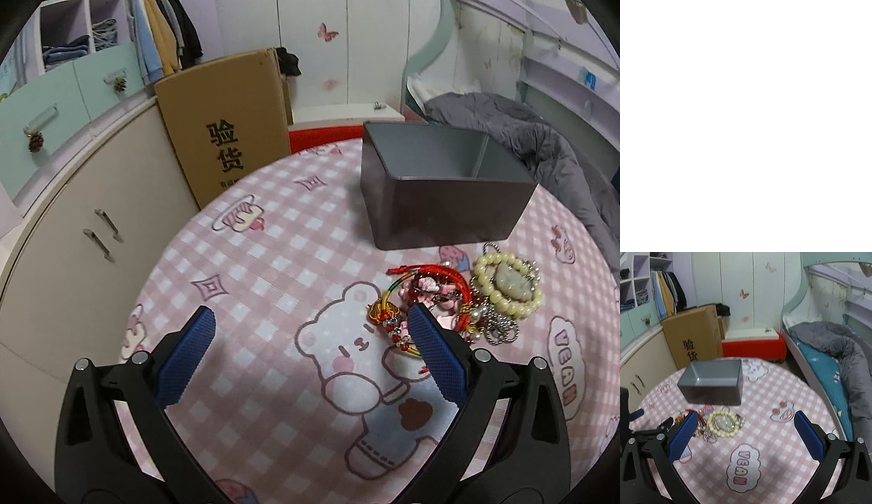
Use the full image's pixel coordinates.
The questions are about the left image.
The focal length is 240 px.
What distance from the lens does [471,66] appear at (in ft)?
3.51

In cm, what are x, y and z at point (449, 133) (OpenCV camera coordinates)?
(13.6, -10.5, 19.1)

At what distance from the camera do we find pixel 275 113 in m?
0.75

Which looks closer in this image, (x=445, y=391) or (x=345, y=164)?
(x=445, y=391)

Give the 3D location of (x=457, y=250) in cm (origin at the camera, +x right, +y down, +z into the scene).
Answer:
(12.1, 1.0, 17.3)

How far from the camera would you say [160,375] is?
0.06 m

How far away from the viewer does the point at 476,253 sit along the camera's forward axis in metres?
0.17

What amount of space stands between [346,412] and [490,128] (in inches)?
50.00

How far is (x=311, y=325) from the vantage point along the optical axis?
14.5cm

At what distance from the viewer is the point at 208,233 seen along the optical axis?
208mm

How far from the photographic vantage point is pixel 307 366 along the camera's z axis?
128mm

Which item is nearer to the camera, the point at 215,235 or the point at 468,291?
the point at 468,291

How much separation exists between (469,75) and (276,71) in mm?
1451

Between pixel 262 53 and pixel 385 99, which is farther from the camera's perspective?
pixel 385 99

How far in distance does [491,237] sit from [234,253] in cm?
22.5

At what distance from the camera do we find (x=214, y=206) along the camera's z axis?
23.1 cm

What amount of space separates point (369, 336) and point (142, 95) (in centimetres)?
109.4
